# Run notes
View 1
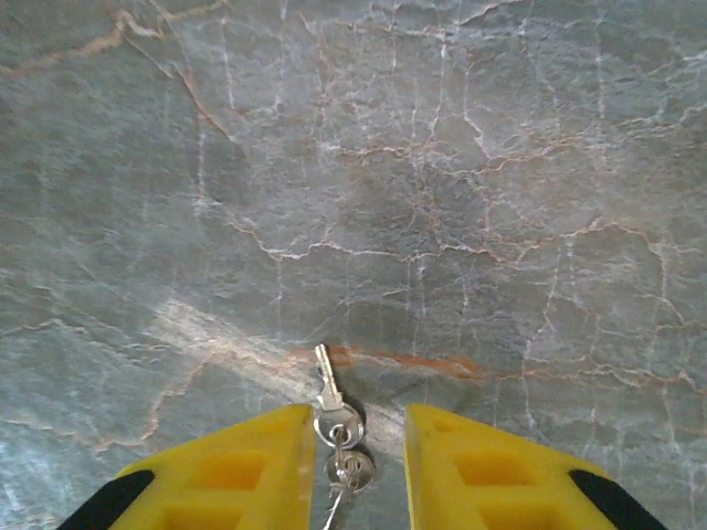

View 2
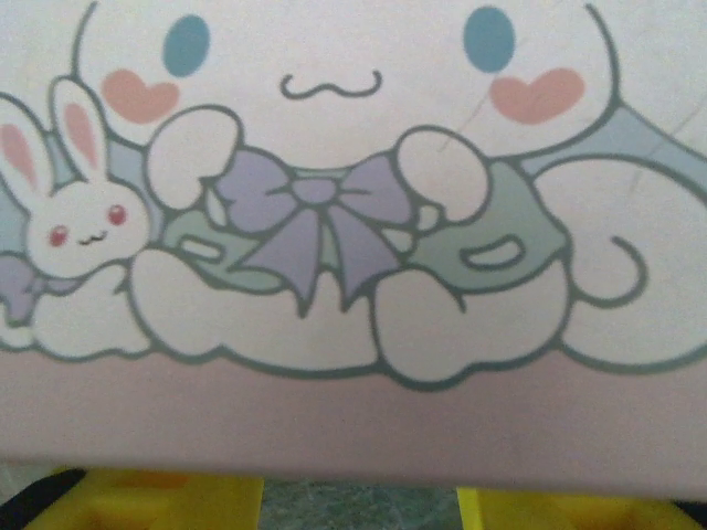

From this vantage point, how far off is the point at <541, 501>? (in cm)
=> 5.6
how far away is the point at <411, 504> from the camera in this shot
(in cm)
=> 10.3
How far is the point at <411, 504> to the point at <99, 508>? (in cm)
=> 7.0
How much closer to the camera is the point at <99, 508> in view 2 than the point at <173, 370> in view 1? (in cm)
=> 7.0
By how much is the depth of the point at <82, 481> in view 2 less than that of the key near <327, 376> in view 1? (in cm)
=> 5.9
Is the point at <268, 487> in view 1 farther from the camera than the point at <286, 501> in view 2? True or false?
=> False
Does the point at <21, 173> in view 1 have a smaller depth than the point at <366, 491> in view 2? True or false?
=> False
